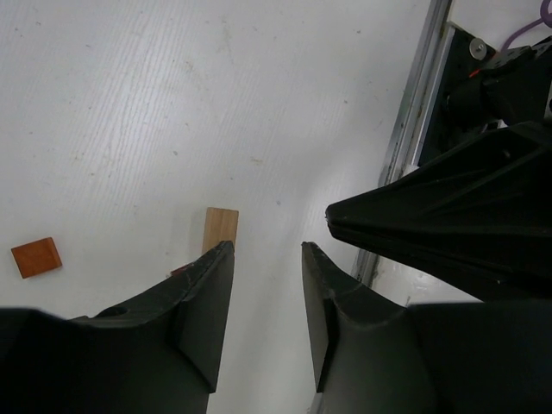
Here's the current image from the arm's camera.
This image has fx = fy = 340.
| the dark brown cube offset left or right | Left by 0.214 m |
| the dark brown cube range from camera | 0.305 m |
